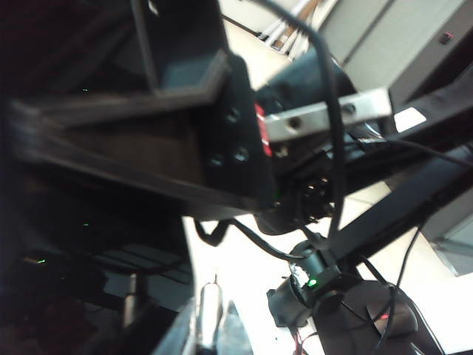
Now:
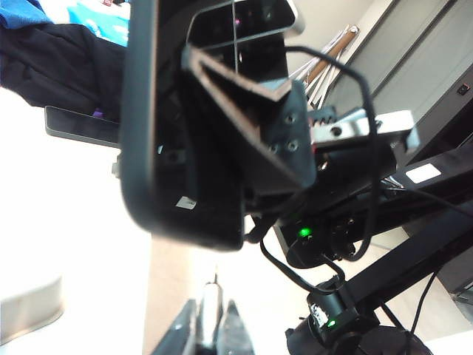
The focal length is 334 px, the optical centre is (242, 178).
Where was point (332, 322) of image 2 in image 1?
[314, 282]
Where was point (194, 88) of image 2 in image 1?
moved
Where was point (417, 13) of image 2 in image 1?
out of view
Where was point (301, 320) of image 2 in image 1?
[283, 279]
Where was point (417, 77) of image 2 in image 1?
[398, 28]
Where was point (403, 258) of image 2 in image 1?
[385, 212]
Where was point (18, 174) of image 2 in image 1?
out of view
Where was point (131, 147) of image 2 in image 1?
moved
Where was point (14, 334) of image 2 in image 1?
out of view
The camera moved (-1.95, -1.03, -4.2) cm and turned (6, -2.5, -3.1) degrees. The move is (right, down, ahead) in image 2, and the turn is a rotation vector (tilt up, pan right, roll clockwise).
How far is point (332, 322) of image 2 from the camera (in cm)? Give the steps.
Same point in image 1: (314, 282)
Lens distortion: small
Without the rotation = (314, 282) rotated by (-6, 2.5, 3.1) degrees = (326, 328)
Parallax in x = 326 - 332 = -6 px, too small to triangulate
Depth by eye ~ 42.5 cm
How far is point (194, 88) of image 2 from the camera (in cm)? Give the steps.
Same point in image 1: it moved, so can't triangulate
Depth by eye ~ 11.2 cm
